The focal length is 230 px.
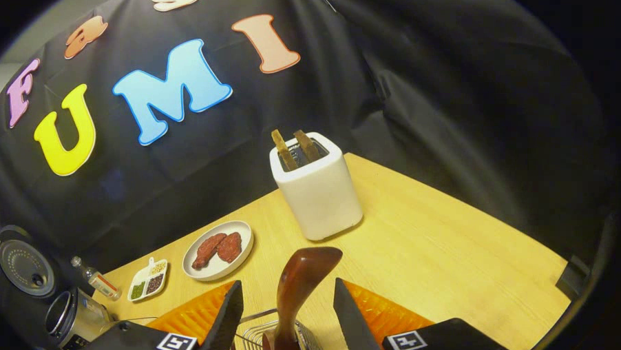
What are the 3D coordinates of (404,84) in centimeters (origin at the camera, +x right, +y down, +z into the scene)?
(36.8, -39.8, 73.0)

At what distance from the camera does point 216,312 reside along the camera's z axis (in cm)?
8.5

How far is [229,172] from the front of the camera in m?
0.71

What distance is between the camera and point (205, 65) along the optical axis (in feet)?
1.96

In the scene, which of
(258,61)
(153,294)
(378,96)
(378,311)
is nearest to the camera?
(378,311)

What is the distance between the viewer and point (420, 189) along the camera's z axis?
406mm

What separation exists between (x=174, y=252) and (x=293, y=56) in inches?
34.36

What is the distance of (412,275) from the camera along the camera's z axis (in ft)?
0.81

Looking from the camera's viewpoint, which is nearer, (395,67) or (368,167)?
(368,167)

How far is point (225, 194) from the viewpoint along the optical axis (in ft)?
2.36

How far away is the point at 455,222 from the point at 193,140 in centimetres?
73.2

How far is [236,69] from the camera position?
64.7cm

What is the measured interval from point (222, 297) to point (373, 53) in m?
1.01

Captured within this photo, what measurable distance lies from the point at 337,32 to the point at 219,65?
0.52m

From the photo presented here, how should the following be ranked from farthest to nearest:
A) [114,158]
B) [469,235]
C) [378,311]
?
[114,158]
[469,235]
[378,311]

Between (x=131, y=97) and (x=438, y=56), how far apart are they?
102.1cm

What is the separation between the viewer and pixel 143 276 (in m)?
0.43

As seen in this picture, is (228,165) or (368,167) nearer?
(368,167)

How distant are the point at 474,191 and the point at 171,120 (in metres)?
1.02

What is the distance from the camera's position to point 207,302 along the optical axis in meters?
0.09

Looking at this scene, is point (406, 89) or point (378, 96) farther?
point (378, 96)

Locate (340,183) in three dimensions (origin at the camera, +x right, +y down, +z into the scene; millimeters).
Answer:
(47, 15, 343)

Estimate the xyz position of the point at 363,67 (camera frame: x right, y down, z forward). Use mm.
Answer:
(237, -522, 819)
